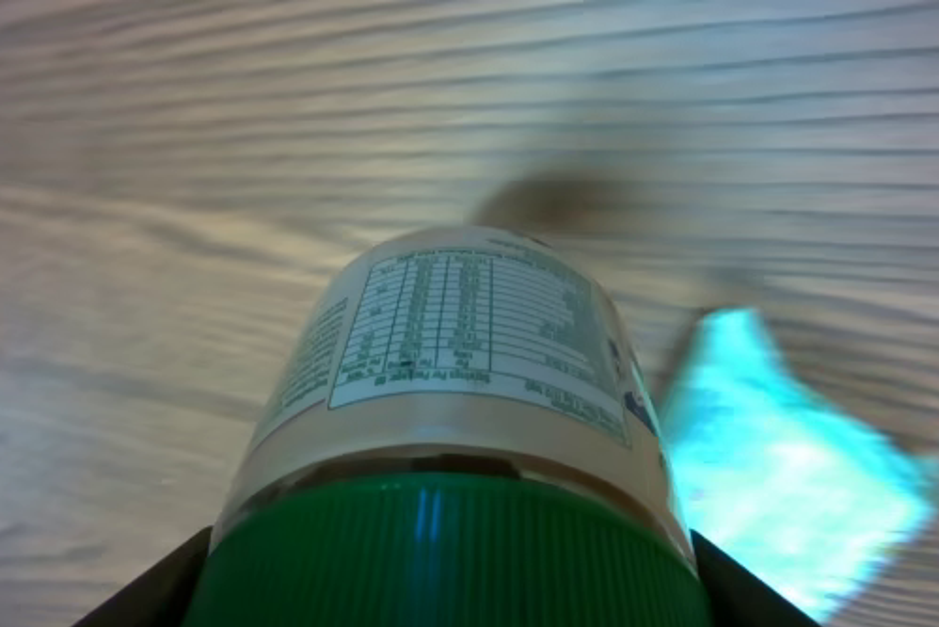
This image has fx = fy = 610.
In the wrist camera view, aligning the jaws with the white label at column 477, row 326 takes a move of 0.1 inches to the right and 1.5 inches up.
Laterally, the teal packet at column 808, row 498 lies away from the gripper tips by 3.8 inches to the right.
The approach depth from the fingertips to the teal packet at column 808, row 498 is about 2.5 inches.
